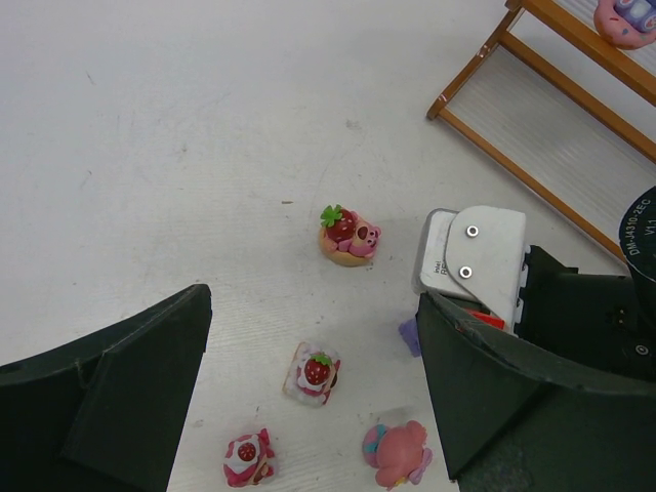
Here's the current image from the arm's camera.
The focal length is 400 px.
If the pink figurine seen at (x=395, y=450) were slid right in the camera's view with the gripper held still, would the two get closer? No
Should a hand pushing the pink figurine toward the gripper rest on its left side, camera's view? No
